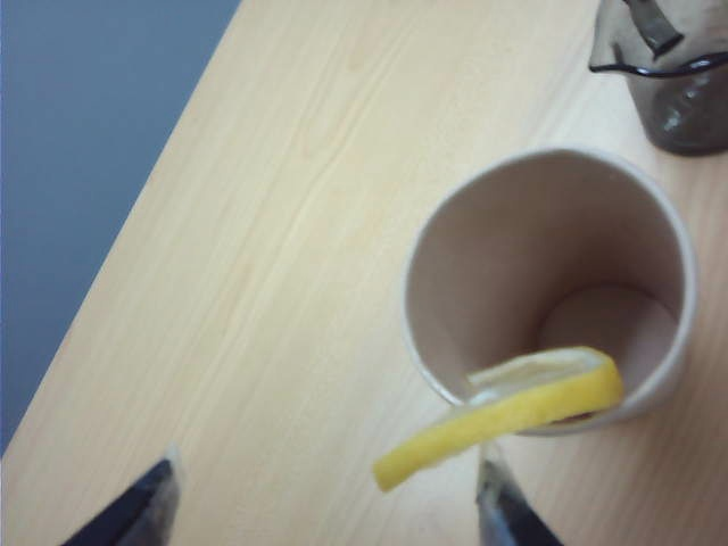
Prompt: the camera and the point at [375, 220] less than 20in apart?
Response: Yep

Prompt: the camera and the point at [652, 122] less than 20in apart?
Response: Yep

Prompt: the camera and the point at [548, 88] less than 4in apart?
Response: Nope

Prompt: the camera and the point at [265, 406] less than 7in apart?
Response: Nope

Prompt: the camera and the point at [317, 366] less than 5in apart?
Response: Nope

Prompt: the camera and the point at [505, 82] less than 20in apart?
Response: Yep

